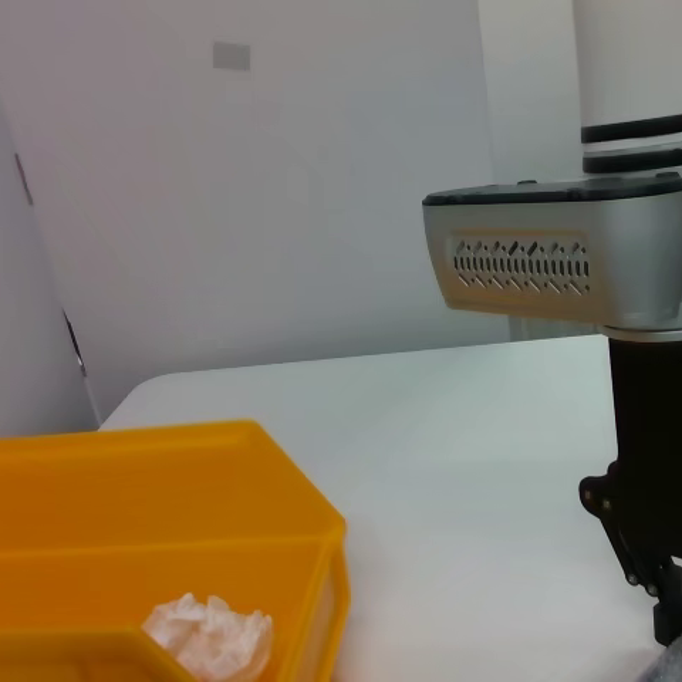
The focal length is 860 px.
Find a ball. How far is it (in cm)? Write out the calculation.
Pixel: (209, 637)
Endpoints: (148, 618), (268, 659)
Apparent size = √((268 - 148)² + (659 - 618)²) = 127 px
True size ≈ 5.5 cm
Distance = focal length × true size / apparent size = 860 × 5.5 / 127 = 37.2 cm
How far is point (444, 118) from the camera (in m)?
0.71
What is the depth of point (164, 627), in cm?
37.1
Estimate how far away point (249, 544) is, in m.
0.42
